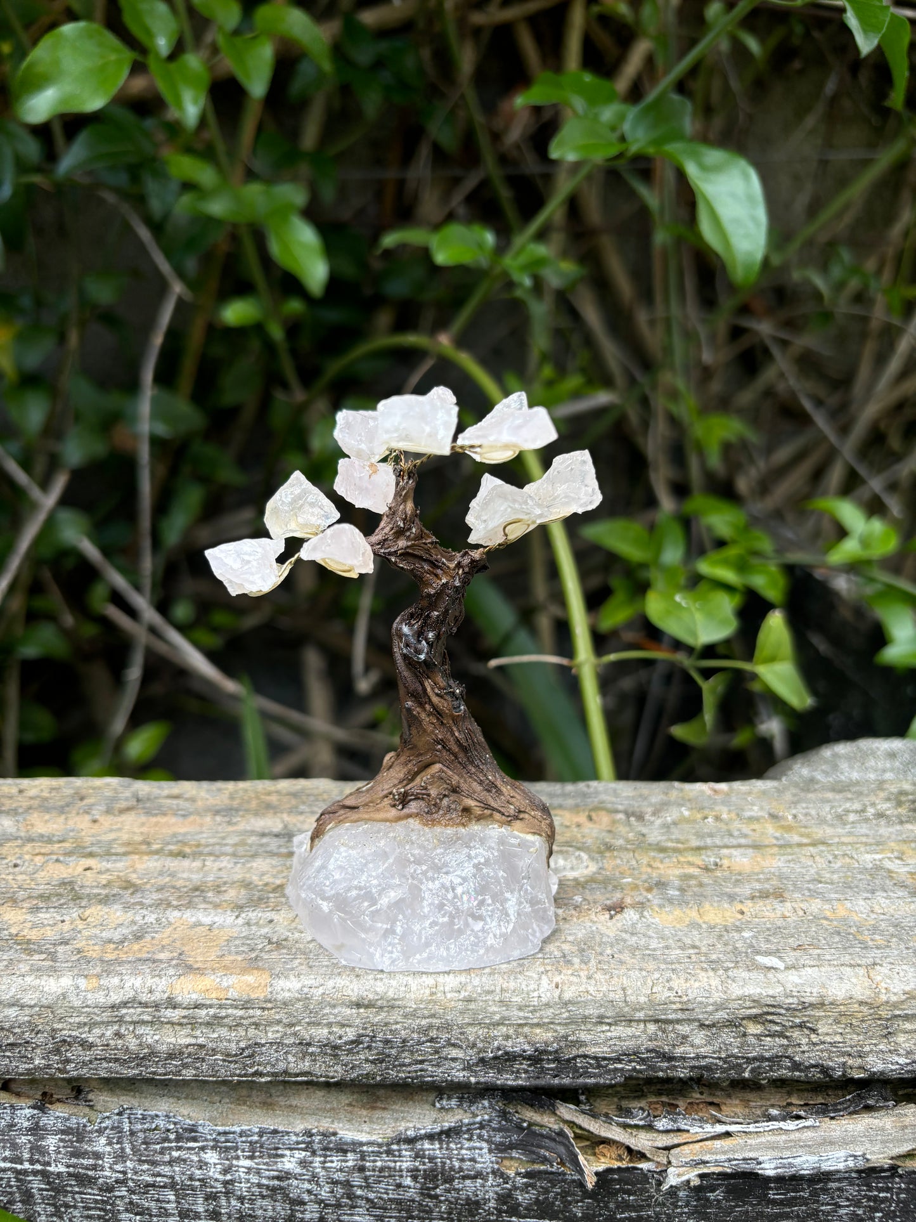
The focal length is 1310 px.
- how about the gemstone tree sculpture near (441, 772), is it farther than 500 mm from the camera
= No.
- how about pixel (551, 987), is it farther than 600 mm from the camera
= No.
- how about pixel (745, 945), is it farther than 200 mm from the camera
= Yes.
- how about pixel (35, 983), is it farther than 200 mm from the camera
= Yes.
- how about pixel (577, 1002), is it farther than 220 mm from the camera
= Yes.
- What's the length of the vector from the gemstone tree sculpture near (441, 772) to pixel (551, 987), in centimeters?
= 5.7
